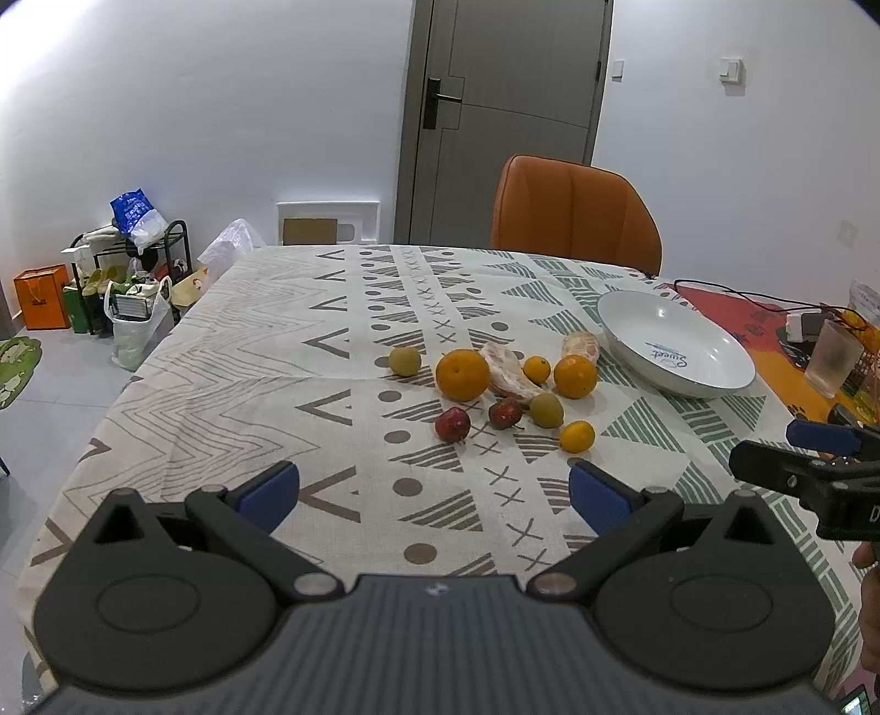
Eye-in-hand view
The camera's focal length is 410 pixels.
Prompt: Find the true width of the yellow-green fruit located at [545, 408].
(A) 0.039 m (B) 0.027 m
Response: B

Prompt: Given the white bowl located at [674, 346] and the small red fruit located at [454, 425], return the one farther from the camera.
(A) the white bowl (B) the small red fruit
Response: A

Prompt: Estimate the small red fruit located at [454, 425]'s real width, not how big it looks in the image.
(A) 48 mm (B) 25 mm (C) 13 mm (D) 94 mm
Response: B

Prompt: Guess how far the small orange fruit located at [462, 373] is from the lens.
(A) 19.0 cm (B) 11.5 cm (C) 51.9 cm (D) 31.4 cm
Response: D

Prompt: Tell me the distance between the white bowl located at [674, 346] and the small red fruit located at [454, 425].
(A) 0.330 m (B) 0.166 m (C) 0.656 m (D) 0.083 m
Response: A

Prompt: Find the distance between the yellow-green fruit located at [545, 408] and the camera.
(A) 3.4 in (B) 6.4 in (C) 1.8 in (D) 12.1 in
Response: D

